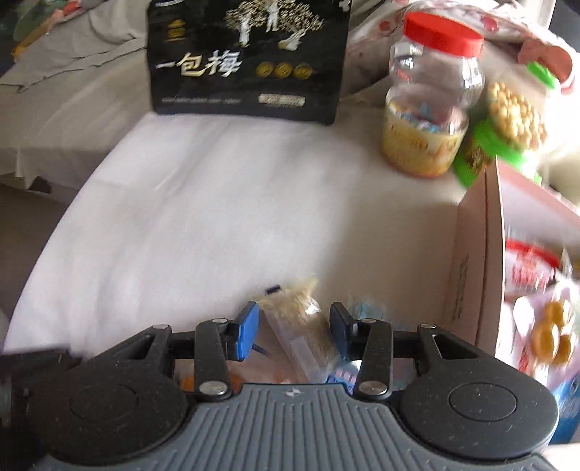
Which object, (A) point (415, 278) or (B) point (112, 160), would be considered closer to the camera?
(A) point (415, 278)

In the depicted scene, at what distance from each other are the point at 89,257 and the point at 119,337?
0.087 meters

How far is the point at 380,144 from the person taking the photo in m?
0.259

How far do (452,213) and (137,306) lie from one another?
0.913ft

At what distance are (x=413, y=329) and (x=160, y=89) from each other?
1.199 feet

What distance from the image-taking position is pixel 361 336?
0.329 feet

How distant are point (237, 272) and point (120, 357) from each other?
12.9cm

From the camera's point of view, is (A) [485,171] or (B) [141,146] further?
(B) [141,146]

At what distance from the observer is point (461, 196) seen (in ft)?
0.745

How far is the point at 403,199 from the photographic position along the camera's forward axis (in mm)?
225

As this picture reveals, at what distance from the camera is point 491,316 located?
10.4cm

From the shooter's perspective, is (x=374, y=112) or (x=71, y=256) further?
(x=374, y=112)

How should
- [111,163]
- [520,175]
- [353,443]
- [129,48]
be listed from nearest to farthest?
1. [353,443]
2. [520,175]
3. [111,163]
4. [129,48]

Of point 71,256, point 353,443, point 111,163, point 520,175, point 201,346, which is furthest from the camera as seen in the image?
point 111,163

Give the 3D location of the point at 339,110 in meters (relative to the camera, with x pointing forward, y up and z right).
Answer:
(0.284, 0.157, 0.053)

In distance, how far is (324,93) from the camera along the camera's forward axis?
243mm

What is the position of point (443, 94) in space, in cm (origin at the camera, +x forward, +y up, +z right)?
(17.1, 12.4, 12.3)

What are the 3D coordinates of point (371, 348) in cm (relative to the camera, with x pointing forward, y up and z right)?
(7.5, -3.1, 2.4)

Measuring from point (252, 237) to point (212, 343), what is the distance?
0.133 metres

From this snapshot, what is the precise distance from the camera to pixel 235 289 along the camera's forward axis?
0.185 meters

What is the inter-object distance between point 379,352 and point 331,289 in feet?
0.369

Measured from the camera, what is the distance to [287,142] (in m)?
0.258

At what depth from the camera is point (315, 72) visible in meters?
0.230
